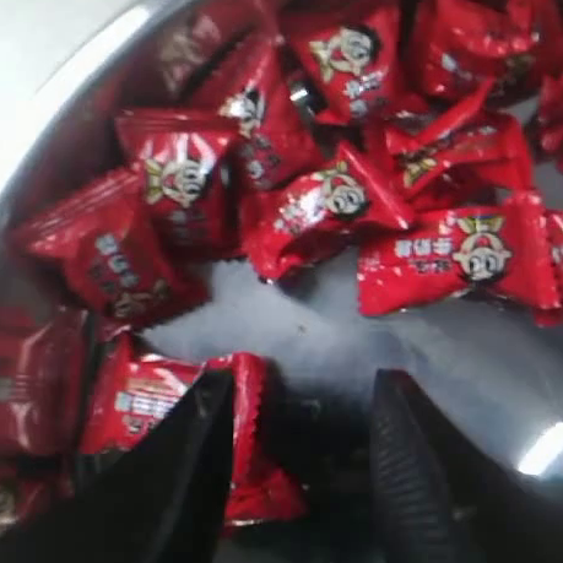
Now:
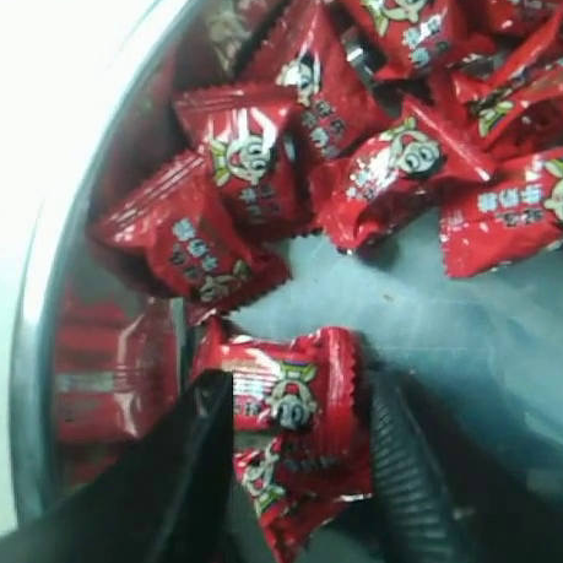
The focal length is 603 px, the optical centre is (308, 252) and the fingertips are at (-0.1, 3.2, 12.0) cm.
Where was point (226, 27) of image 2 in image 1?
[176, 50]
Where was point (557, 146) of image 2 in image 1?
[470, 205]
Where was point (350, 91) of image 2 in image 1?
[290, 130]
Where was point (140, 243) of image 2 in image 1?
[59, 253]
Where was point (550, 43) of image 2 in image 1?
[474, 112]
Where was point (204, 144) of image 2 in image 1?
[140, 162]
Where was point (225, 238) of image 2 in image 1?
[148, 256]
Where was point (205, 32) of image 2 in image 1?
[155, 52]
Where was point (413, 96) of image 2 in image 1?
[349, 141]
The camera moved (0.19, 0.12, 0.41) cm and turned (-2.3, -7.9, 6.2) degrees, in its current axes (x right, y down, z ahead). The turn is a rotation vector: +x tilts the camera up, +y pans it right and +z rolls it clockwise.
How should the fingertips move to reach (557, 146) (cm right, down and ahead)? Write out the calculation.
Match in image 1: (470, 205)
Lens distortion: small
Without the rotation = (470, 205) rotated by (2.3, 7.9, -6.2) degrees = (556, 155)
Parallax in y = 155 - 146 = 9 px, too small to triangulate
Estimated depth: about 13.6 cm
Right of the camera = (x - centre x) * depth / focal length = (557 - 308) * 13.6 / 603 = 5.6 cm
Down from the camera = (y - centre y) * depth / focal length = (146 - 252) * 13.6 / 603 = -2.4 cm
From the fingertips = (right, down, depth) - fingertips = (5.6, -2.4, 13.6) - (-0.1, 3.2, 12.0) = (5.7, -5.6, 1.6) cm
Is that point where the fingertips would close? no
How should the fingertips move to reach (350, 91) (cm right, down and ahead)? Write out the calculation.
Match in image 1: (290, 130)
Lens distortion: small, but the parallax is too slight for a reliable depth
Estimated depth: about 13.7 cm
Right of the camera = (x - centre x) * depth / focal length = (350 - 308) * 13.7 / 603 = 1.0 cm
Down from the camera = (y - centre y) * depth / focal length = (91 - 252) * 13.7 / 603 = -3.7 cm
From the fingertips = (right, down, depth) - fingertips = (1.0, -3.7, 13.7) - (-0.1, 3.2, 12.0) = (1.1, -6.9, 1.7) cm
Is that point where the fingertips would close? no
